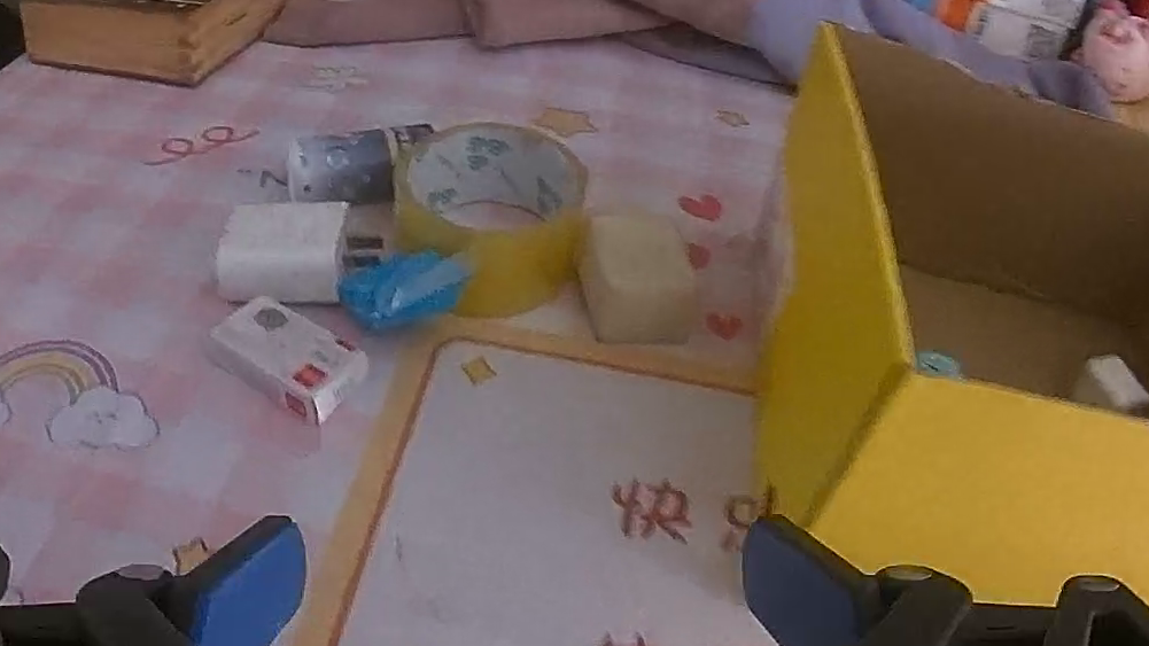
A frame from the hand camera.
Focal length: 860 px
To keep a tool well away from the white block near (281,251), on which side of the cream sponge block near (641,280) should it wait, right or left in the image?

right

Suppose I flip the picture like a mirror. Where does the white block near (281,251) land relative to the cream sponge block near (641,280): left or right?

right

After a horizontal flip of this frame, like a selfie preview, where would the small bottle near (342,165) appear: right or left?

right

